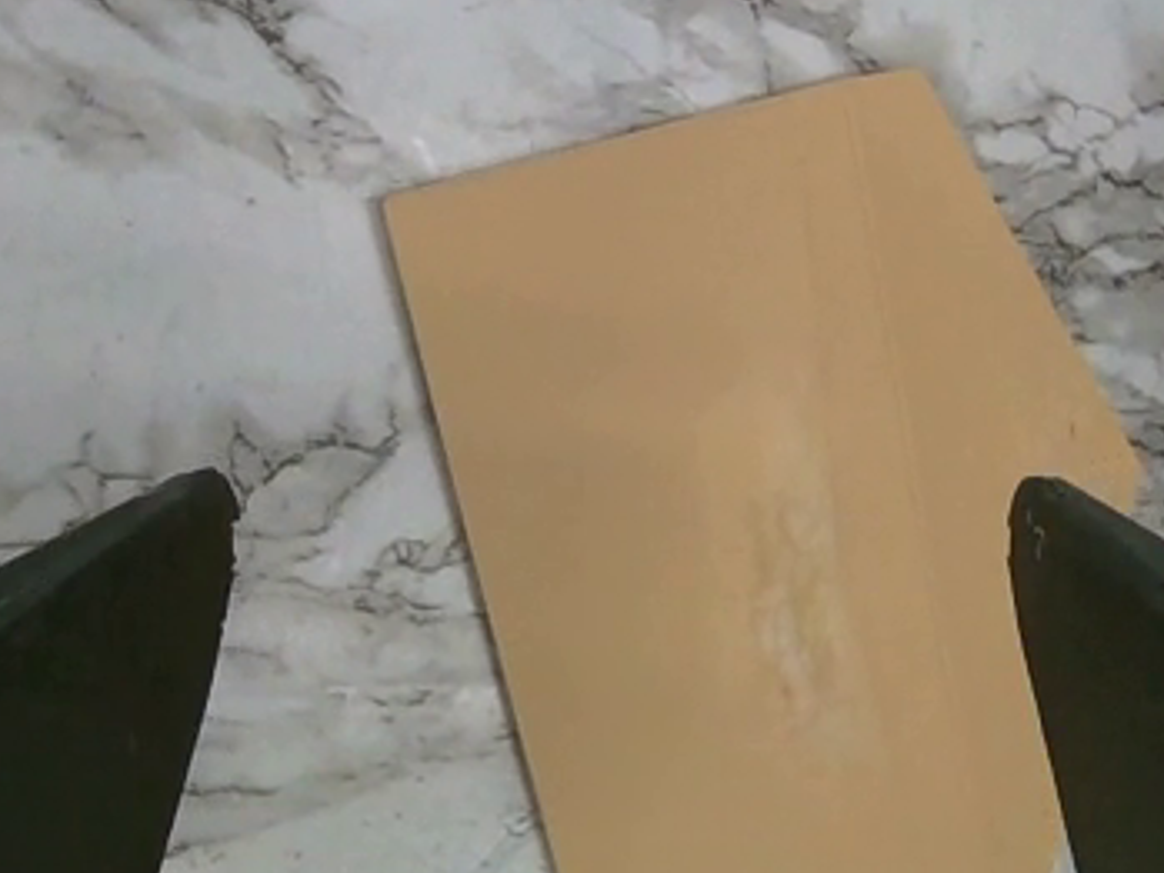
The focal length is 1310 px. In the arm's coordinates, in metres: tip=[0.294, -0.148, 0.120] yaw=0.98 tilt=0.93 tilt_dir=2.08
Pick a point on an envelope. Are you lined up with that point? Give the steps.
Envelope: at (752, 361)
Going straight down, the gripper lands at: (332, 406)
Gap right in the image ≈ 0.091 m
Gap up in the image ≈ 0.004 m
Image right, in the arm's axes = (cos(yaw), sin(yaw)) = (cos(0.98), sin(0.98)) = (0.557, 0.830)
Image up, in the arm's axes = (-sin(yaw), cos(yaw)) = (-0.830, 0.557)
Move = gap right * image right + gap up * image up = 0.091 * (0.557, 0.830) + 0.004 * (-0.830, 0.557) = (0.047, 0.078) m
Goal = tip + move = (0.294, -0.148) + (0.047, 0.078) = (0.341, -0.070) m
Distance to move = sqrt(0.047^2 + 0.078^2) = 0.091 m
Lined up (within 0.02 m)? 0.091 >= 0.02, so no
